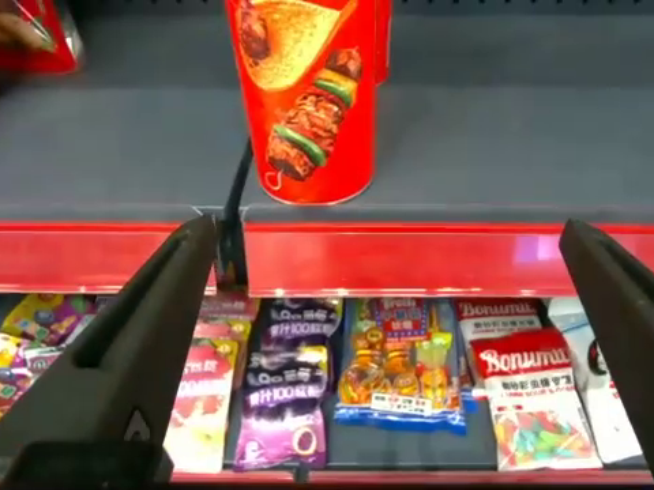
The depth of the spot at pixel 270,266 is 24cm.
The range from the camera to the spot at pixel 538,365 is 55cm.
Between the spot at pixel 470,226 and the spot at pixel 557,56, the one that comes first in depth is the spot at pixel 470,226.
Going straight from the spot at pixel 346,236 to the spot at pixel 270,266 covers 4cm.
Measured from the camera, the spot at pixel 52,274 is 26cm away.
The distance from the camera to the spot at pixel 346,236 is 23cm.
